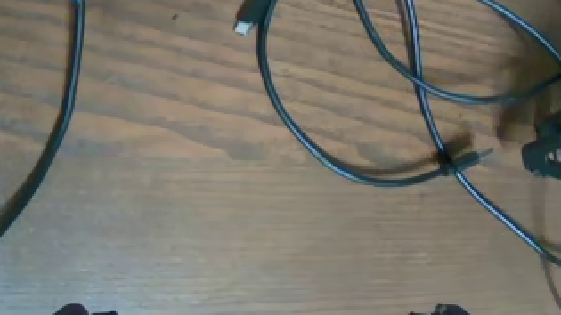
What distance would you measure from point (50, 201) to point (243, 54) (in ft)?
0.40

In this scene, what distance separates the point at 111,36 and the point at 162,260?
113 millimetres

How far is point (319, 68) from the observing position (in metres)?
0.33

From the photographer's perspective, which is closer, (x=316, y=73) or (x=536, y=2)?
(x=316, y=73)

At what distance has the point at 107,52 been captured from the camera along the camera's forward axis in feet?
0.91

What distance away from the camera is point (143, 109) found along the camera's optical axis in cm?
28.3

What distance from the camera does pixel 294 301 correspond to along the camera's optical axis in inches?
12.56

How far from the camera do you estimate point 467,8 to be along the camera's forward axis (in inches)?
14.96

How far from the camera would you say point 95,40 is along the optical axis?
0.27 m

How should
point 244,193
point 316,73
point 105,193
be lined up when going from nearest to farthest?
point 105,193 → point 244,193 → point 316,73

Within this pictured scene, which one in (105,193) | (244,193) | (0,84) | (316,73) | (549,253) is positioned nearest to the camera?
(0,84)

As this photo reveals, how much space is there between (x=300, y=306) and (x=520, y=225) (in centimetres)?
17.3

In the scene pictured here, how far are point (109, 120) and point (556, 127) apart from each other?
11.34 inches

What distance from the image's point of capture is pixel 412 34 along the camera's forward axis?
14.03 inches

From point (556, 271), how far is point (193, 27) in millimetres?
303

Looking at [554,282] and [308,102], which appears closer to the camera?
[308,102]

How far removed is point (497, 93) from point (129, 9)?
0.813 ft

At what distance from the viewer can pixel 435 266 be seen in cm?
36.3

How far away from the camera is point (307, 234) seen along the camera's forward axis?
323 millimetres

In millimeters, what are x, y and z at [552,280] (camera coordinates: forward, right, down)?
(410, 189, 85)

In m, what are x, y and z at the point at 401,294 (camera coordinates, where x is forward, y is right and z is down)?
(0.351, 0.072, 0.082)

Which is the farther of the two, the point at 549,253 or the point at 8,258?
the point at 549,253

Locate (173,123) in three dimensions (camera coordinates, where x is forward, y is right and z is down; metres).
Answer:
(0.290, -0.054, -0.017)
